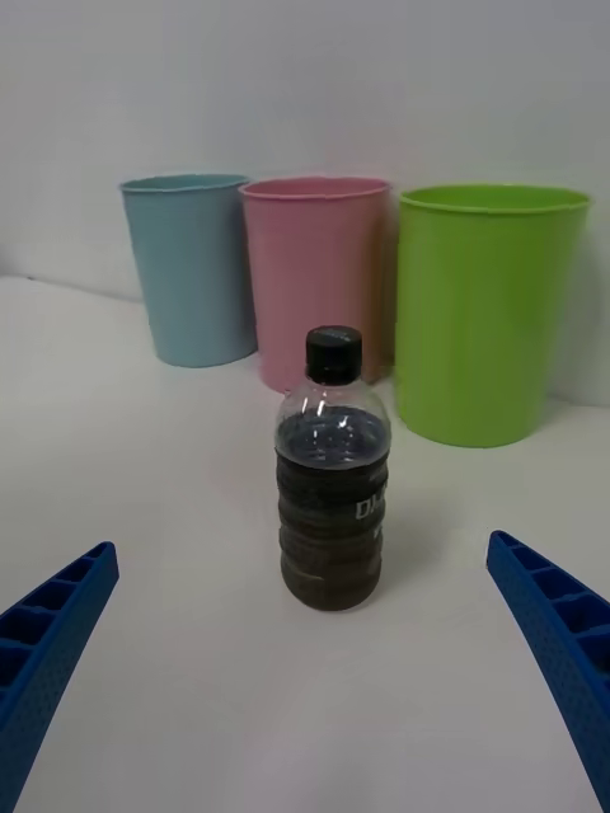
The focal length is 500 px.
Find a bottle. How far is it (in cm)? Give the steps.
Location: (333, 474)
Endpoints: (276, 469), (386, 469)
Size in pixels = 386 - 276 = 110 px
Physical size ~ 6.4 cm
Distance = focal length * physical size / size in pixels = 500 * 6.4 / 110 = 29.1 cm
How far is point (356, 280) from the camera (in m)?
0.52
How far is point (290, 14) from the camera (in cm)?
54.3
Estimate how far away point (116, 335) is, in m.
0.77
